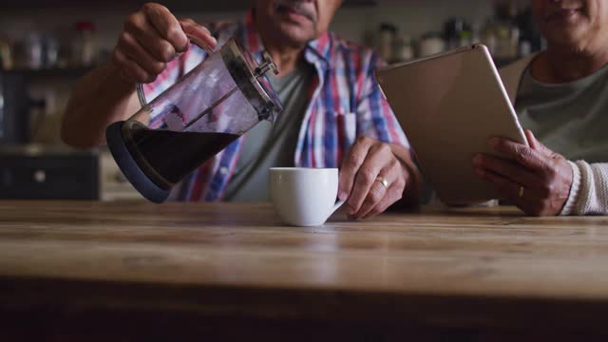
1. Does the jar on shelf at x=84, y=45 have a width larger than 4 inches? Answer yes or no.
No.
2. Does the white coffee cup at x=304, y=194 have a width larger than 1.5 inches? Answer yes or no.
Yes.
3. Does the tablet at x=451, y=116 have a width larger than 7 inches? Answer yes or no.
No.
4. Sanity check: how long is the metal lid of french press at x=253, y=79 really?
Approx. 4 inches.
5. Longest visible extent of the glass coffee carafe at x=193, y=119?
Approx. 9 inches.
